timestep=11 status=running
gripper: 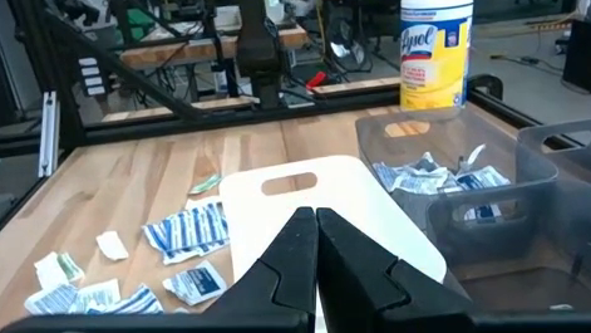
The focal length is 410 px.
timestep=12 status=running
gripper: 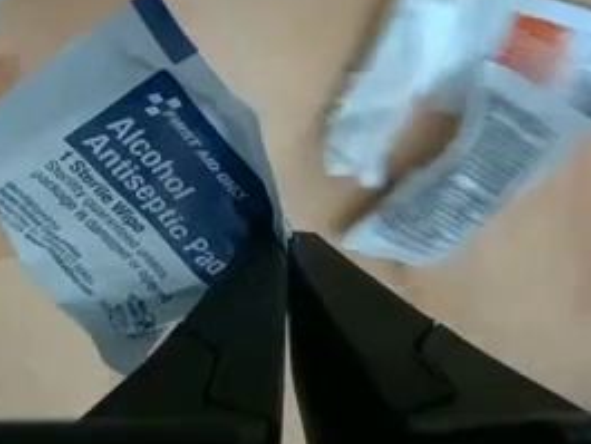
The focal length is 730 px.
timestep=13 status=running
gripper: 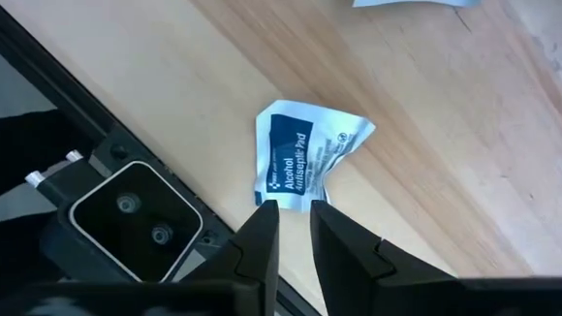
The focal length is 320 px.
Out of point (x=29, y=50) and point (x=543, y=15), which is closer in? Point (x=543, y=15).
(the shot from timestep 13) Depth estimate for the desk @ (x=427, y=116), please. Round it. 5 inches.
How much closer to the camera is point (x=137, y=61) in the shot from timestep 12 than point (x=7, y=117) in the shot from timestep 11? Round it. 133 inches.
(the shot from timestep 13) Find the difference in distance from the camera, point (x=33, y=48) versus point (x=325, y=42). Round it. 1 inch.
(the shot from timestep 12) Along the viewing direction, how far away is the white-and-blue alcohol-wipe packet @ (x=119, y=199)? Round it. 4 inches.
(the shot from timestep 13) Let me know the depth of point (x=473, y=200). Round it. 5 inches.
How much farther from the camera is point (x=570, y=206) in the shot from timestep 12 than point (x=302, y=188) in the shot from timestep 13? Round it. 3 inches.
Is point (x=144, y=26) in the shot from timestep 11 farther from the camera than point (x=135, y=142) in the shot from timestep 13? Yes.
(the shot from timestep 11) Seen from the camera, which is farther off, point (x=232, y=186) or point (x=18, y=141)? Point (x=18, y=141).
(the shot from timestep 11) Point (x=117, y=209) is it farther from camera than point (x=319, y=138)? No.
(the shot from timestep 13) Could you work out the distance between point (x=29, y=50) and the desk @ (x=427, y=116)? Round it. 7 inches.
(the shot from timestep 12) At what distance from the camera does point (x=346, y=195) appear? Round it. 7 inches.
